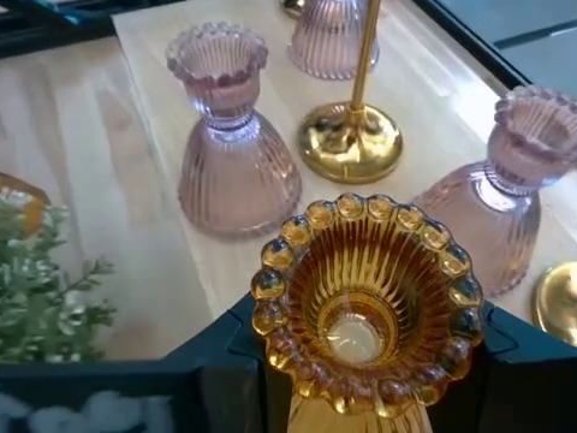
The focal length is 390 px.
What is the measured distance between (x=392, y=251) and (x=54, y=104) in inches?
20.62

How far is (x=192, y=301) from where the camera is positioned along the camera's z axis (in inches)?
13.63

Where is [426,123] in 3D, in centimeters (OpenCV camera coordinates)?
(9.3, -6.3, 25.6)

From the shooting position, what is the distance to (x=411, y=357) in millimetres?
65

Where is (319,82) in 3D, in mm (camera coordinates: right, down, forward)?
(22, -96, 279)

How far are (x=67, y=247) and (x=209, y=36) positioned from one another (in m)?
0.297

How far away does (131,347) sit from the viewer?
0.327 meters

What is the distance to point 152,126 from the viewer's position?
0.845 feet

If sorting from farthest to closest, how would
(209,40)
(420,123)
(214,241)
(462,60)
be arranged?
(462,60) > (420,123) > (214,241) > (209,40)

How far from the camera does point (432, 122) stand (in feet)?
0.843

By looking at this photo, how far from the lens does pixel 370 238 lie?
0.248 feet

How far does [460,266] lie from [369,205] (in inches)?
0.78

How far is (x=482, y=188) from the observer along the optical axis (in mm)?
164

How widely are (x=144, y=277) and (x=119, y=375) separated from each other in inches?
13.66

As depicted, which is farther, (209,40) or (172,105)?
(172,105)

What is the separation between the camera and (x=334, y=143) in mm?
230

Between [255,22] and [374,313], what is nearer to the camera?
[374,313]

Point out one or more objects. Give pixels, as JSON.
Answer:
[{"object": "amber glass candle stick holder", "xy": [363, 301]}]
